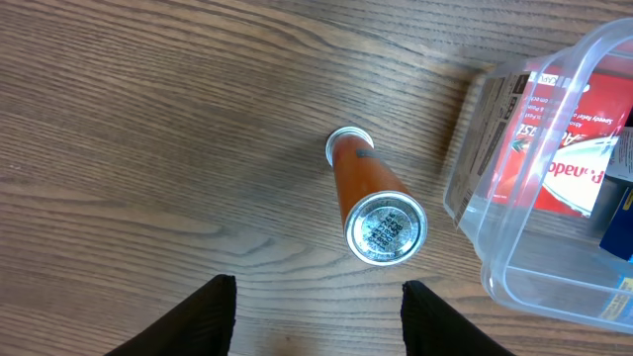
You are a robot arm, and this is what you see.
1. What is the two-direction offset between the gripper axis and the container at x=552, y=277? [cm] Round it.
14 cm right, 6 cm down
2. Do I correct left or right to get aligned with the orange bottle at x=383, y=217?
Right
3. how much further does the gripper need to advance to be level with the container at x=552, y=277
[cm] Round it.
7 cm
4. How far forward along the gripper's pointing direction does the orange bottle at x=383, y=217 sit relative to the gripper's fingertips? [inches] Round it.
1 in
